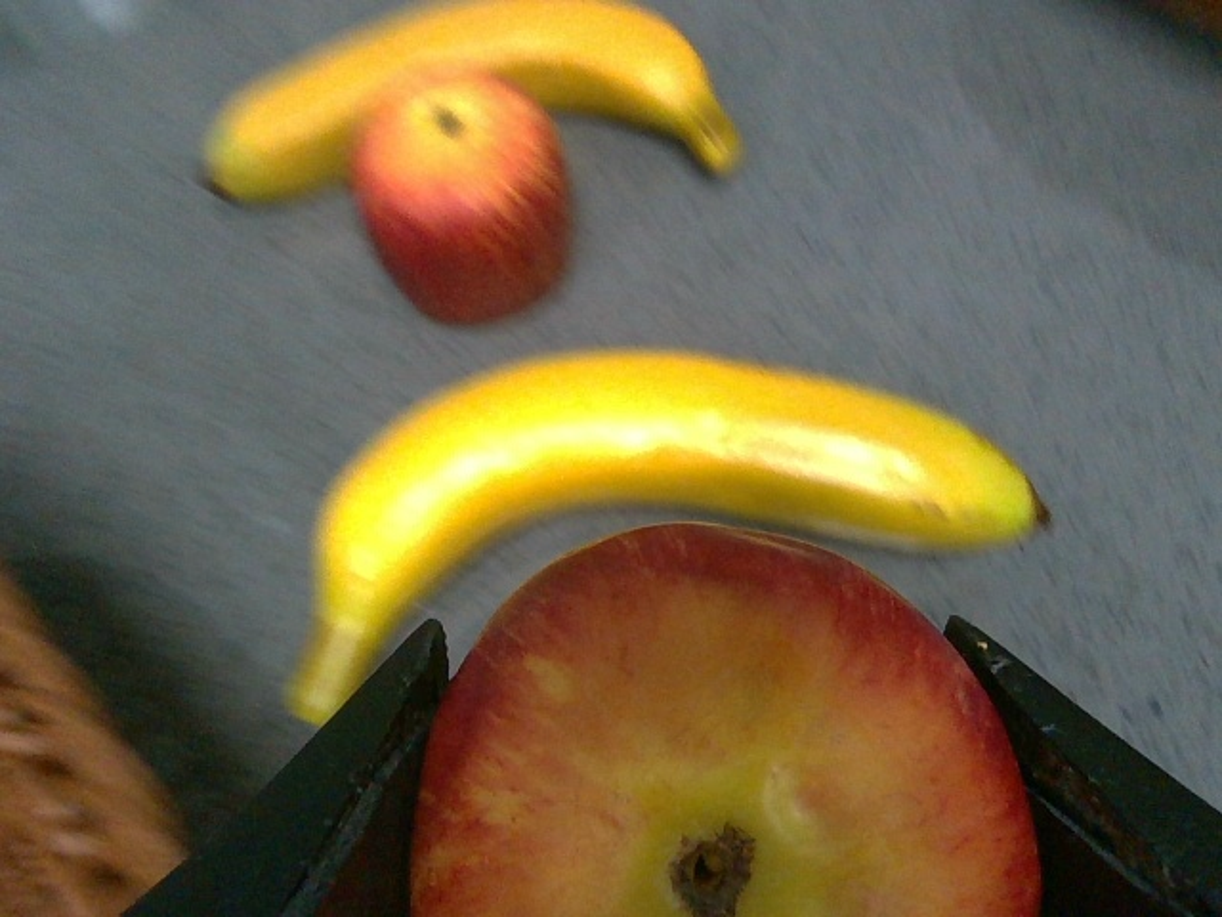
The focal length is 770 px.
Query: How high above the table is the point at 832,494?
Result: It's 1.0 inches up.
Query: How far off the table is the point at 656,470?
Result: It's 1.1 inches up.
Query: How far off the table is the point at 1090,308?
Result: Its height is 0.0 inches.
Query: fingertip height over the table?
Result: The tips are 3.9 inches up.
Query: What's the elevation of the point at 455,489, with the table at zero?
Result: It's 1.2 inches up.
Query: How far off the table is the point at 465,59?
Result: It's 1.2 inches up.
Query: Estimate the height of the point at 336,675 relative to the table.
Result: Its height is 0.8 inches.
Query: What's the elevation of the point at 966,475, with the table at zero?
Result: It's 1.1 inches up.
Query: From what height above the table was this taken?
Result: The camera is at 7.8 inches.
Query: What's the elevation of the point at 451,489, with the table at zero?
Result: It's 1.2 inches up.
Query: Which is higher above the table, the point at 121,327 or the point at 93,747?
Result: It's the point at 93,747.
